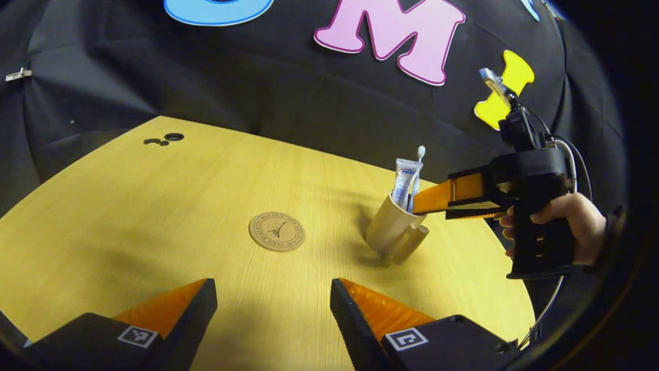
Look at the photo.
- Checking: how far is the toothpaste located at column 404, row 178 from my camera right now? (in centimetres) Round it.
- about 40 cm
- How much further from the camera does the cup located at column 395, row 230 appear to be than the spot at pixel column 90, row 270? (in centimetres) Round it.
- about 23 cm
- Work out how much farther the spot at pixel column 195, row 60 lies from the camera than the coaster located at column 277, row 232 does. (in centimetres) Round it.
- about 8 cm
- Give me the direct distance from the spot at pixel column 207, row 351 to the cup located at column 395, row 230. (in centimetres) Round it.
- about 34 cm
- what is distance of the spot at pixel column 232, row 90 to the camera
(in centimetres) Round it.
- about 52 cm
